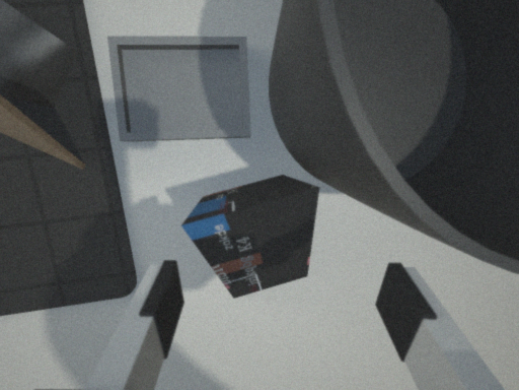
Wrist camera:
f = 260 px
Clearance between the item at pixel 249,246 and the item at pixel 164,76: 3.9 centimeters
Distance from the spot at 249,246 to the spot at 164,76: 15.2 centimeters
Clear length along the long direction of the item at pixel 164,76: 9.2 centimeters
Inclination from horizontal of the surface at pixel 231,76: 0 degrees
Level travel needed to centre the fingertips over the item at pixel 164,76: 12.3 centimeters
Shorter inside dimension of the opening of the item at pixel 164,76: 6.4 centimeters
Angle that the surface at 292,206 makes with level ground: 45 degrees
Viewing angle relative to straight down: 10 degrees
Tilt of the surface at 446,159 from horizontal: 85 degrees
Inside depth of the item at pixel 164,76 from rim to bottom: 0.9 centimeters
